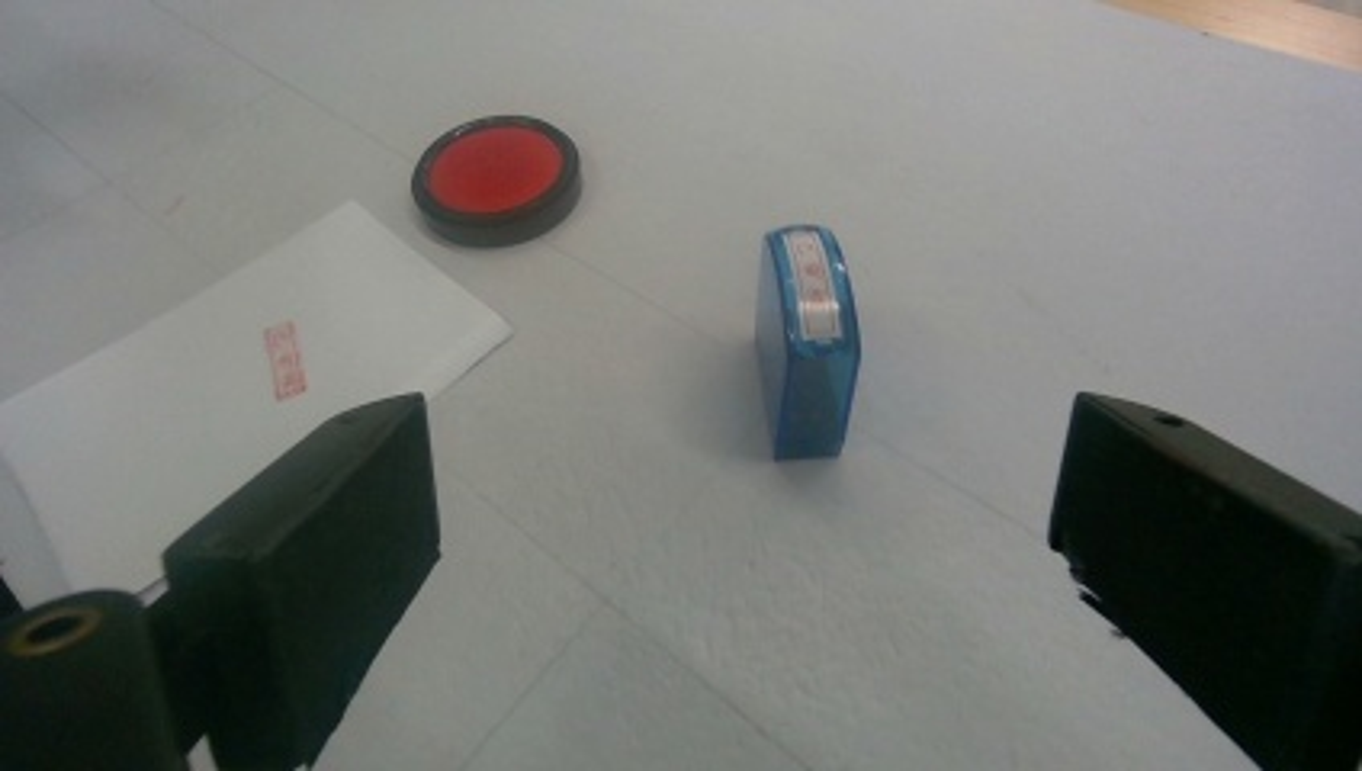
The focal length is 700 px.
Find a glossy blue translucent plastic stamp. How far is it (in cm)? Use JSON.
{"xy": [807, 306], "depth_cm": 18.2}
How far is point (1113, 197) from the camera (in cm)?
28.0
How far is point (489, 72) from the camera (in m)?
0.347
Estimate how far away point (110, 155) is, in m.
0.322
